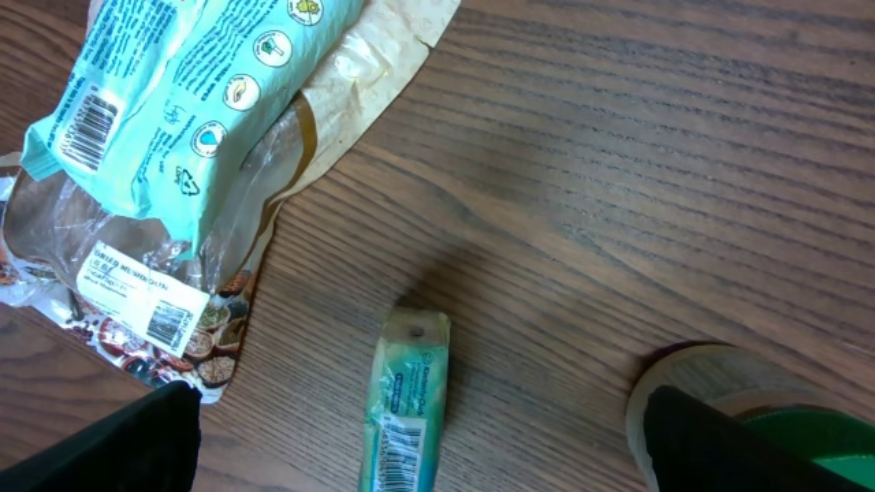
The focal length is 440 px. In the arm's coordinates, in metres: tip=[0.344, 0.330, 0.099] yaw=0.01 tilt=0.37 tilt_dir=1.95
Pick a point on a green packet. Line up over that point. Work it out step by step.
Green packet: pixel (412, 357)
Going straight down, the gripper lands at: (467, 301)
Gap right in the picture ~ -0.015 m
Gap up in the picture ~ -0.009 m
Picture right, in the arm's axes = (cos(yaw), sin(yaw)) = (cos(0.01), sin(0.01)) = (1.000, 0.010)
Picture up, in the arm's axes = (-sin(yaw), cos(yaw)) = (-0.010, 1.000)
Move = gap right * picture right + gap up * picture up = -0.015 * (1.000, 0.010) + (-0.009) * (-0.010, 1.000) = (-0.015, -0.009) m
Target = tip + move = (0.344, 0.330) + (-0.015, -0.009) = (0.329, 0.321) m
Distance to move = sqrt((-0.015)**2 + (-0.009)**2) = 0.017 m
Lined up before moving (within 0.02 m)? 0.017 < 0.02, so yes
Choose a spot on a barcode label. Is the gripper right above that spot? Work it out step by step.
Barcode label: pixel (402, 438)
Going straight down, the gripper lands at: (467, 301)
Gap right in the picture ~ -0.017 m
Gap up in the picture ~ -0.037 m
Picture right, in the arm's axes = (cos(yaw), sin(yaw)) = (cos(0.01), sin(0.01)) = (1.000, 0.010)
Picture up, in the arm's axes = (-sin(yaw), cos(yaw)) = (-0.010, 1.000)
Move = gap right * picture right + gap up * picture up = -0.017 * (1.000, 0.010) + (-0.037) * (-0.010, 1.000) = (-0.017, -0.037) m
Target = tip + move = (0.344, 0.330) + (-0.017, -0.037) = (0.327, 0.293) m
Distance to move = sqrt((-0.017)**2 + (-0.037)**2) = 0.041 m
Lined up (within 0.02 m)? 0.041 >= 0.02, so no
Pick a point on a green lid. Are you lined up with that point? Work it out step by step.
Green lid: pixel (822, 435)
Going straight down, the gripper lands at: (467, 301)
Gap right in the picture ~ 0.093 m
Gap up in the picture ~ -0.012 m
Picture right, in the arm's axes = (cos(yaw), sin(yaw)) = (cos(0.01), sin(0.01)) = (1.000, 0.010)
Picture up, in the arm's axes = (-sin(yaw), cos(yaw)) = (-0.010, 1.000)
Move = gap right * picture right + gap up * picture up = 0.093 * (1.000, 0.010) + (-0.012) * (-0.010, 1.000) = (0.093, -0.011) m
Target = tip + move = (0.344, 0.330) + (0.093, -0.011) = (0.437, 0.319) m
Distance to move = sqrt(0.093**2 + (-0.011)**2) = 0.094 m
Lined up (within 0.02 m)? 0.094 >= 0.02, so no
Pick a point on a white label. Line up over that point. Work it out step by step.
White label: pixel (151, 302)
Going straight down, the gripper lands at: (467, 301)
Gap right in the picture ~ -0.129 m
Gap up in the picture ~ 0.001 m
Picture right, in the arm's axes = (cos(yaw), sin(yaw)) = (cos(0.01), sin(0.01)) = (1.000, 0.010)
Picture up, in the arm's axes = (-sin(yaw), cos(yaw)) = (-0.010, 1.000)
Move = gap right * picture right + gap up * picture up = -0.129 * (1.000, 0.010) + 0.001 * (-0.010, 1.000) = (-0.129, 0.000) m
Target = tip + move = (0.344, 0.330) + (-0.129, 0.000) = (0.215, 0.330) m
Distance to move = sqrt((-0.129)**2 + 0.000**2) = 0.129 m
Lined up before moving (within 0.02 m)? 0.129 >= 0.02, so no
